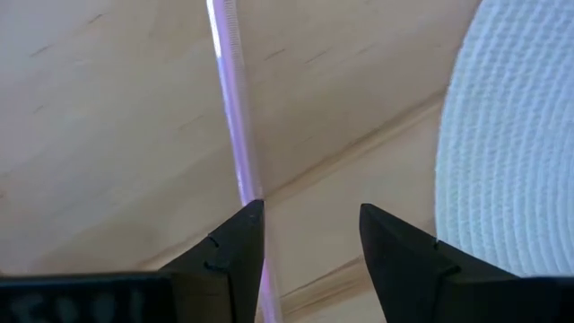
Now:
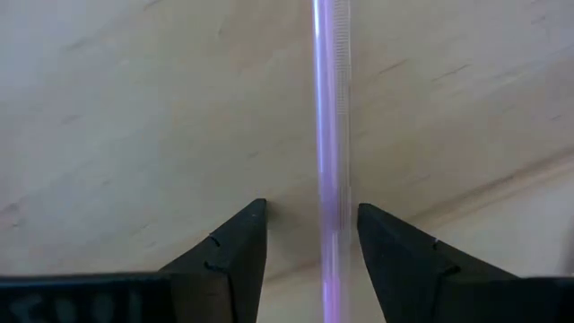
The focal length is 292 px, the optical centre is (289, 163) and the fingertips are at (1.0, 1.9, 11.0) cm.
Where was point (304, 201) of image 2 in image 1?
[223, 163]
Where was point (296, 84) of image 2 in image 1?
[205, 69]
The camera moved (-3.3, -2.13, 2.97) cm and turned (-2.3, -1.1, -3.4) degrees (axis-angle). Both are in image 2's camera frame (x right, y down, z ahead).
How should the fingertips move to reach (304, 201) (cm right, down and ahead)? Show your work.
Match in image 1: (223, 163)
Lens distortion: small
Without the rotation = (223, 163) rotated by (2.3, 1.1, 3.4) degrees = (229, 148)
Disparity in x = 229 − 304 = -75 px
Pixels from centre = 229 − 289 = -60 px
Depth = (focal length × move right − pixels from centre × move ahead) ÷ disparity = (292 × (-3.3) − (-60) × 2.97) ÷ (-75) = (-963.6 − (-178.2)) ÷ (-75) = -785.4 ÷ (-75) = 10.5 cm
Right of the camera = (x − centre x) × depth ÷ focal length = (304 − 289) × 10.5 ÷ 292 = 0.5 cm
Down from the camera = (y − centre y) × depth ÷ focal length = (201 − 163) × 10.5 ÷ 292 = 1.4 cm
Offset = (right, down, depth) − fingertips = (0.5, 1.4, 10.5) − (1.0, 1.9, 11.0) = (-0.5, -0.5, -0.5) cm
Is that point where the fingertips would close? yes
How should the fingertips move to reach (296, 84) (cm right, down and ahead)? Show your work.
Match in image 1: (205, 69)
Lens distortion: small
Without the rotation = (205, 69) rotated by (2.3, 1.1, 3.4) degrees = (216, 52)
Disparity in x = 216 − 296 = -80 px
Pixels from centre = 216 − 289 = -73 px
Depth = (focal length × move right − pixels from centre × move ahead) ÷ disparity = (292 × (-3.3) − (-73) × 2.97) ÷ (-80) = (-963.6 − (-216.81)) ÷ (-80) = -746.79 ÷ (-80) = 9.3 cm
Right of the camera = (x − centre x) × depth ÷ focal length = (296 − 289) × 9.3 ÷ 292 = 0.2 cm
Down from the camera = (y − centre y) × depth ÷ focal length = (84 − 163) × 9.3 ÷ 292 = -2.5 cm
Offset = (right, down, depth) − fingertips = (0.2, -2.5, 9.3) − (1.0, 1.9, 11.0) = (-0.8, -4.4, -1.7) cm
Is that point where the fingertips would close? no
